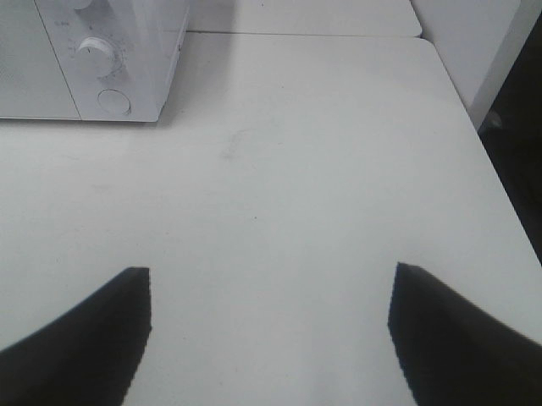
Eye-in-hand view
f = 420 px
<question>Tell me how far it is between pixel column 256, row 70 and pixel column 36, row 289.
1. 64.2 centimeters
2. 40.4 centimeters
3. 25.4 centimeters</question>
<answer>2.</answer>
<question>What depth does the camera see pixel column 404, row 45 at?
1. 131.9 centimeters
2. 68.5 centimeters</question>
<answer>2.</answer>
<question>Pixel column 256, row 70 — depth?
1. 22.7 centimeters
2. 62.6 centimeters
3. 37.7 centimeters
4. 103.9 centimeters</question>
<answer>2.</answer>
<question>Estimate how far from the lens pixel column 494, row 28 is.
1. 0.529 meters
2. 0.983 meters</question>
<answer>1.</answer>
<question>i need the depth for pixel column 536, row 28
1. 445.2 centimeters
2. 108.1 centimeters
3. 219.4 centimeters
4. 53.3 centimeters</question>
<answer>4.</answer>
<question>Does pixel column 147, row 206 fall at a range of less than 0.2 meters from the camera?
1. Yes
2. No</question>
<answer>2.</answer>
